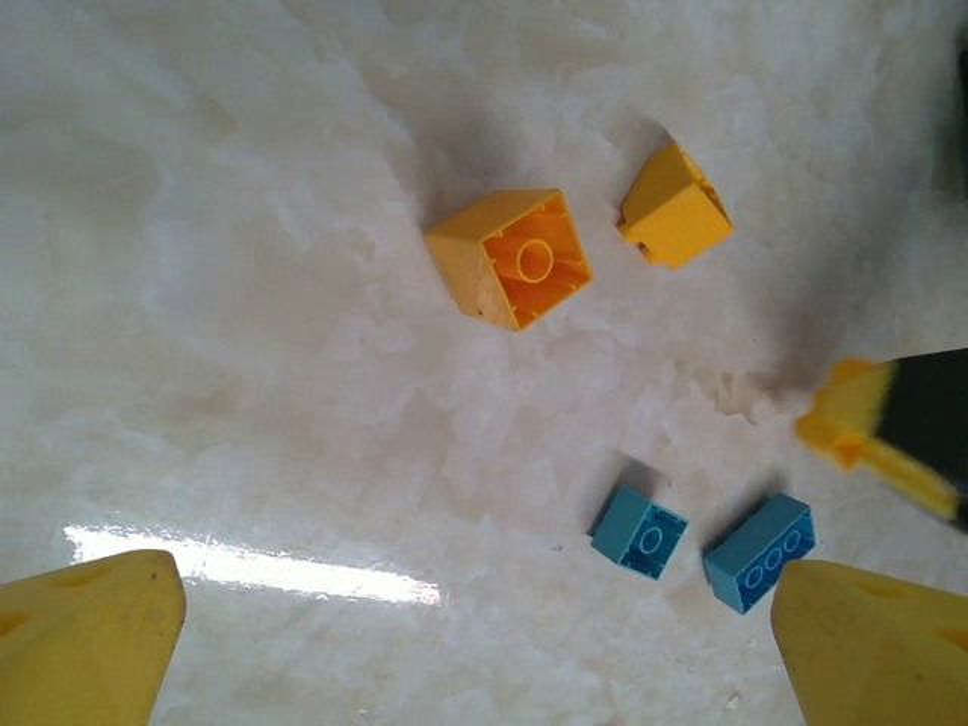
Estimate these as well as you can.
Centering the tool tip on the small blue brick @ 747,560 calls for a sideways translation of 14.0 centimetres right.
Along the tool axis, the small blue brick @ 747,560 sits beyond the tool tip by 16.4 centimetres.
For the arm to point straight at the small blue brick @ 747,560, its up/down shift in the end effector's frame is 15.3 centimetres down.
